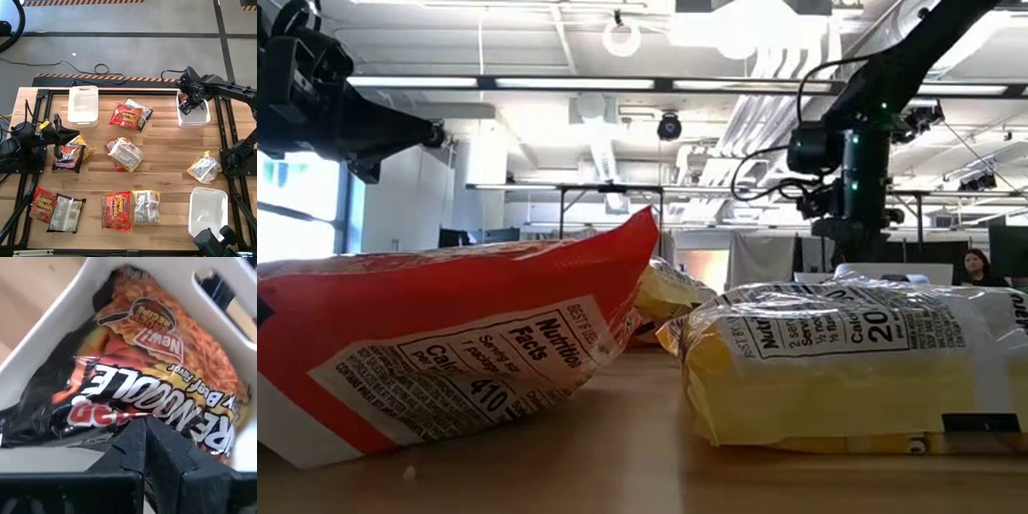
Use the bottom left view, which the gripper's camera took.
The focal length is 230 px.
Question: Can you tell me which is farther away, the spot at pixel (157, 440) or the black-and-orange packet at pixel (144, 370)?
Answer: the black-and-orange packet at pixel (144, 370)

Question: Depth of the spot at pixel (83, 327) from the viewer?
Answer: 10.9 cm

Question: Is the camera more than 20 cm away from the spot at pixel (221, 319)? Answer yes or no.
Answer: no

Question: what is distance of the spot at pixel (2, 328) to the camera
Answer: 14.7 cm

